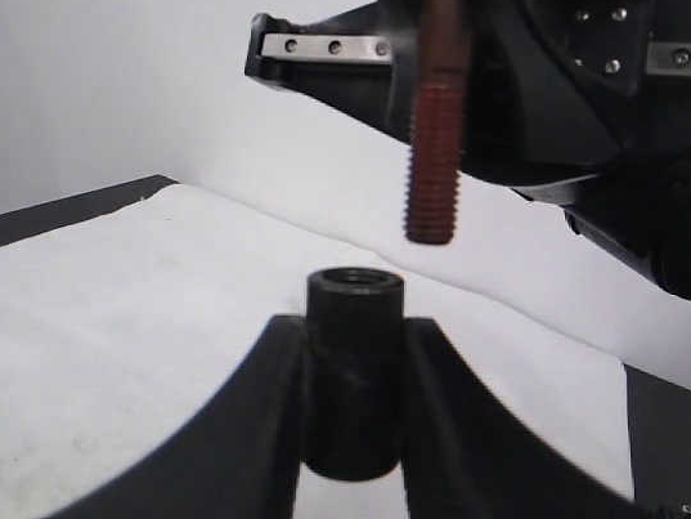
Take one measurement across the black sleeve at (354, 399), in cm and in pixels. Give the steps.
Actual size: about 3.5 cm
Edges: (354, 481), (356, 267)
Apparent size = sqrt((356 - 354)^2 + (481 - 267)^2) = 214 px
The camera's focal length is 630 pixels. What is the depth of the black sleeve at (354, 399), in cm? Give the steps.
Depth = focal length * actual size / apparent size = 630 * 3.5 / 214 = 10.3 cm
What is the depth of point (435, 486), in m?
0.080
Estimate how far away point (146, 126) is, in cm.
88.3
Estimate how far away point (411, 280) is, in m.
0.764
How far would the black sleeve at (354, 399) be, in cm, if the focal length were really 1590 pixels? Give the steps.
Depth = focal length * actual size / apparent size = 1590 * 3.5 / 214 = 26.0 cm
